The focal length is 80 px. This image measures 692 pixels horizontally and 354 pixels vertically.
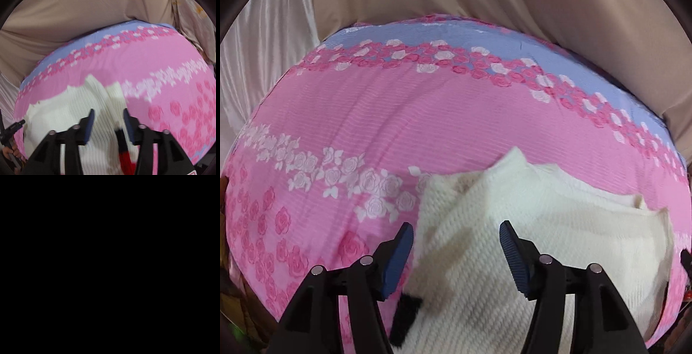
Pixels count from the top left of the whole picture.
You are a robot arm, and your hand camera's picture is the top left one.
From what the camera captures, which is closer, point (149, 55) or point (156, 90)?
point (156, 90)

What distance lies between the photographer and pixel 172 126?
0.449ft

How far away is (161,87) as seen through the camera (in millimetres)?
186

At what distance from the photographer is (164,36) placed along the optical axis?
0.894 ft

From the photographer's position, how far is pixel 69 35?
436mm

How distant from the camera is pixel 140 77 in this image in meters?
0.214

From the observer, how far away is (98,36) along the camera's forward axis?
0.379 metres

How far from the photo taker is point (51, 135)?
58 mm

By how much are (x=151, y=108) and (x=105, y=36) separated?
1.261ft

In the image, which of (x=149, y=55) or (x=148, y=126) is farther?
(x=149, y=55)

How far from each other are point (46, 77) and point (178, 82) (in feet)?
1.877

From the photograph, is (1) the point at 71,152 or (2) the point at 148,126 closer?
(1) the point at 71,152

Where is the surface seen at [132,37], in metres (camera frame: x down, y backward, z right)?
(-0.237, -0.309, 0.106)

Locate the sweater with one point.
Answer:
[60,118]

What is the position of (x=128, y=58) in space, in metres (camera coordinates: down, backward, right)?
(-0.107, -0.257, 0.067)

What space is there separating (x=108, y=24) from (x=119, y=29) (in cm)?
9.8

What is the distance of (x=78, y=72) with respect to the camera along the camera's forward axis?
290 mm

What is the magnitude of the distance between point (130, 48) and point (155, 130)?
10.92 inches

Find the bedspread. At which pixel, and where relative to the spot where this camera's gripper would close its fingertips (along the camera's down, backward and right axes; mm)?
[175,94], offset (-27, -37, 174)
